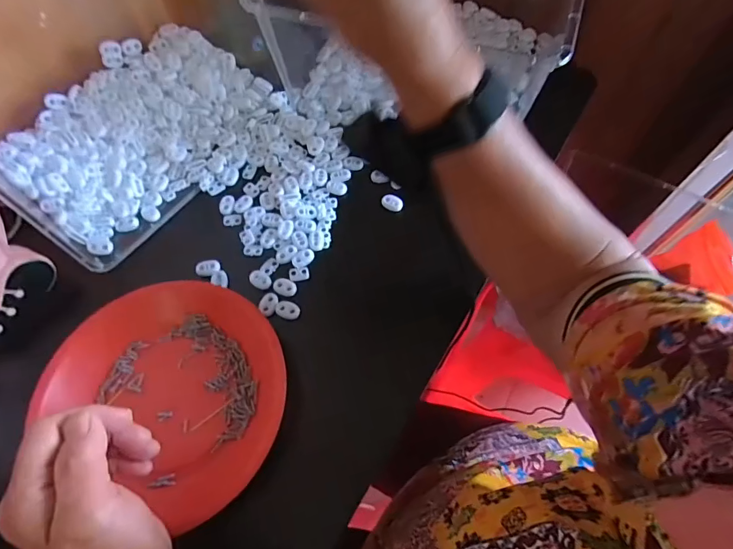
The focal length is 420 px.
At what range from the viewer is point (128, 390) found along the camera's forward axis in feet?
1.161

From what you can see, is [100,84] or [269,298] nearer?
[269,298]

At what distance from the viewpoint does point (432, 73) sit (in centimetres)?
23.0

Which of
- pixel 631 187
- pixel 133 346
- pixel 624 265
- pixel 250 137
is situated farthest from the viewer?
pixel 631 187

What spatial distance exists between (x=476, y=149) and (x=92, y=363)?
0.354 metres

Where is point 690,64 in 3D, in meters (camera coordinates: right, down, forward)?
(0.456, -0.296, 0.588)

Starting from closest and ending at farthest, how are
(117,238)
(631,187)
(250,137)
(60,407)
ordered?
(60,407), (117,238), (250,137), (631,187)

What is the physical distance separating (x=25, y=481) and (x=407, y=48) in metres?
0.294

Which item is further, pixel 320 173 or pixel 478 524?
pixel 320 173

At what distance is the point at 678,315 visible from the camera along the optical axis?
0.724 ft

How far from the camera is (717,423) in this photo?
0.171 meters

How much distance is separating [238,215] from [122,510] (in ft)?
0.950

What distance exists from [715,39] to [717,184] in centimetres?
19.5

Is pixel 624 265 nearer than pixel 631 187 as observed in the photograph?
Yes

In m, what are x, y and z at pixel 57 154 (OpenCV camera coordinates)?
(-0.314, -0.122, 0.424)

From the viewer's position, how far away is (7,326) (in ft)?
1.225

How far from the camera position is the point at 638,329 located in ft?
0.750

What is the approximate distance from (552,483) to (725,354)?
12.4cm

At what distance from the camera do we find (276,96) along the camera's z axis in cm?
49.7

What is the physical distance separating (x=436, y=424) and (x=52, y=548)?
0.653 m

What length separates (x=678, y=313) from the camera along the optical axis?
22.7cm

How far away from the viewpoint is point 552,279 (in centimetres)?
28.6

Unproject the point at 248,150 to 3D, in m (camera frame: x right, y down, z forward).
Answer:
(-0.133, -0.140, 0.473)
